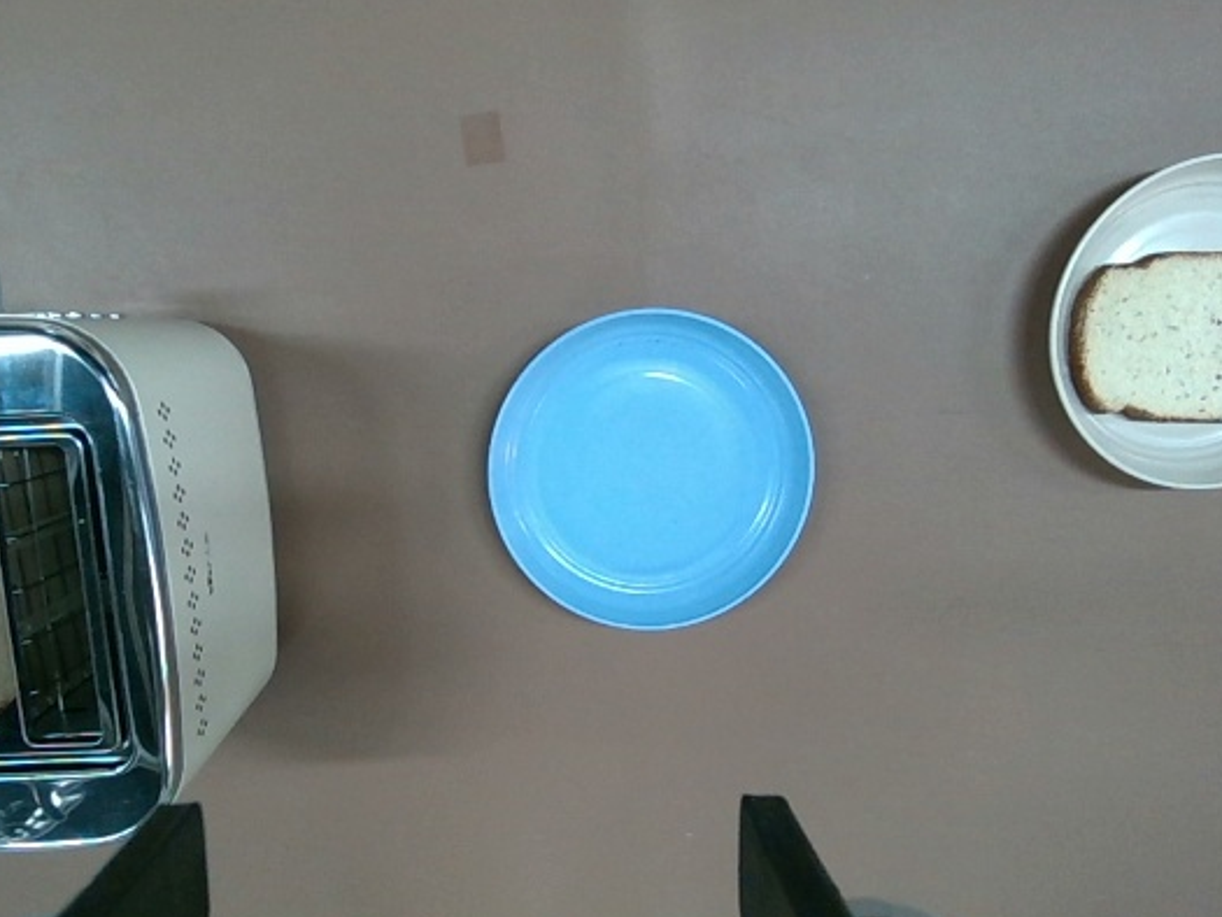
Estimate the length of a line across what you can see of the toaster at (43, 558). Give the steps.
True size: about 25.1 cm
Edge pixels: (13, 315), (79, 843)
Size in pixels = sqrt((79 - 13)^2 + (843 - 315)^2) = 532 px
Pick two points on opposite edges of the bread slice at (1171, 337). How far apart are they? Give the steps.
True size: about 10.0 cm
Edge pixels: (1171, 254), (1171, 420)
Size in pixels = 420 - 254 = 166 px
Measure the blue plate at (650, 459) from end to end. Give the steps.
True size: about 20.0 cm
Edge pixels: (489, 470), (813, 470)
Size in pixels = 813 - 489 = 324 px
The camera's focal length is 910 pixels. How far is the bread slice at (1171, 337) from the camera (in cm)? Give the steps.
Distance = focal length * true size / size in pixels = 910 * 10.0 / 166 = 54.8 cm
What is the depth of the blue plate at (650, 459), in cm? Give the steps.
Distance = focal length * true size / size in pixels = 910 * 20.0 / 324 = 56.2 cm
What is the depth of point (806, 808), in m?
0.614
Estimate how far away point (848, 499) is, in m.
0.579
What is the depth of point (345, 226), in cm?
55.2
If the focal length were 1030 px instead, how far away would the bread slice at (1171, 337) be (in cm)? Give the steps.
Distance = focal length * true size / size in pixels = 1030 * 10.0 / 166 = 62.0 cm
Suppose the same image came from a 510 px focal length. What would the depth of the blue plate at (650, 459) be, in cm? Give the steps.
Distance = focal length * true size / size in pixels = 510 * 20.0 / 324 = 31.5 cm
